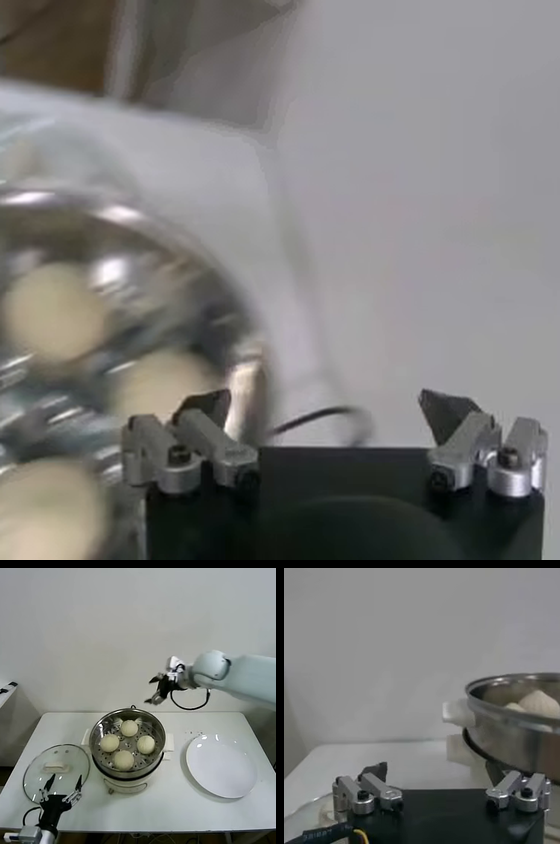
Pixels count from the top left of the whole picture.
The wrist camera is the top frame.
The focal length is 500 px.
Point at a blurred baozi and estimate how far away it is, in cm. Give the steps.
Position in the image: (53, 314)
Opposite edges: (28, 273), (79, 356)
Apparent size = √((79 - 28)² + (356 - 273)²) = 97 px
Real size ≈ 7.2 cm
Distance from the camera = focal length · real size / apparent size = 500 · 7.2 / 97 = 37.1 cm
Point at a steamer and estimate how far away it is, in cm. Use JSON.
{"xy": [241, 353], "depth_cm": 36.7}
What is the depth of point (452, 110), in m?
0.477
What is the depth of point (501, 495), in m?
0.144
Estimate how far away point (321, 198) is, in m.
0.696
